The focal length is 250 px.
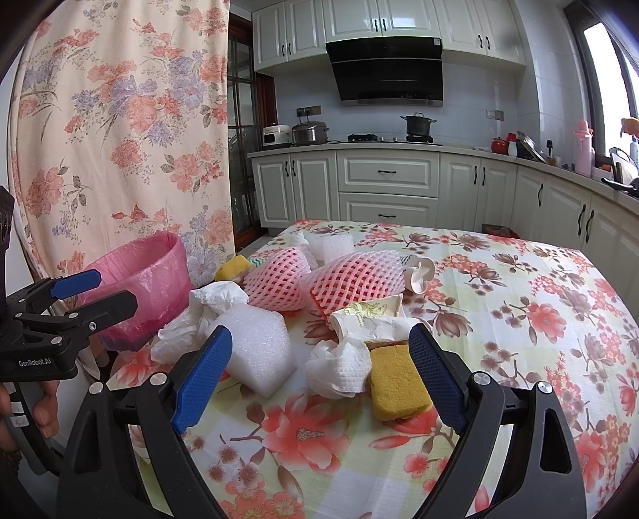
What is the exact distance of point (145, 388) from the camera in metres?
0.059

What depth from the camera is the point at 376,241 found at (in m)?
0.489

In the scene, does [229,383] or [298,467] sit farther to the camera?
[229,383]

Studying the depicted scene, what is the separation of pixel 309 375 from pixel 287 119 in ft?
8.331

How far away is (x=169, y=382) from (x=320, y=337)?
8.50 inches

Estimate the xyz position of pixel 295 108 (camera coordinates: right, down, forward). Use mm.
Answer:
(-250, -1542, 2087)

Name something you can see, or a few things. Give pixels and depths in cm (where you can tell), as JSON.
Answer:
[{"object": "table", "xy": [538, 319]}, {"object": "crushed paper cup", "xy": [368, 315]}, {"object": "white bottle cap", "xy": [419, 274], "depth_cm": 31.4}, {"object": "bin", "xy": [139, 288], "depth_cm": 28.1}, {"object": "tissue", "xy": [342, 369], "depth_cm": 17.4}, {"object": "foam block", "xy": [260, 347], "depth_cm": 18.8}]

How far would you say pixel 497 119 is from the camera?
1.435 m

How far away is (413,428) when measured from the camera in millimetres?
161

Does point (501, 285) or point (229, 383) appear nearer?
point (229, 383)

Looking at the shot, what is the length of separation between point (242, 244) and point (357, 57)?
6.217 ft

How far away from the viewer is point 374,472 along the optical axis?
13.2cm

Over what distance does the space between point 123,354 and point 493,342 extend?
0.567m

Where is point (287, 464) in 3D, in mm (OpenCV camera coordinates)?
(-26, 156, 144)

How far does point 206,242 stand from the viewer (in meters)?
0.718

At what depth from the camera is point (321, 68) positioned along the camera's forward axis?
1.752m

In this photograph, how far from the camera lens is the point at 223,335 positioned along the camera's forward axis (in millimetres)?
104

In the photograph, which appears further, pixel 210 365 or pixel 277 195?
pixel 277 195
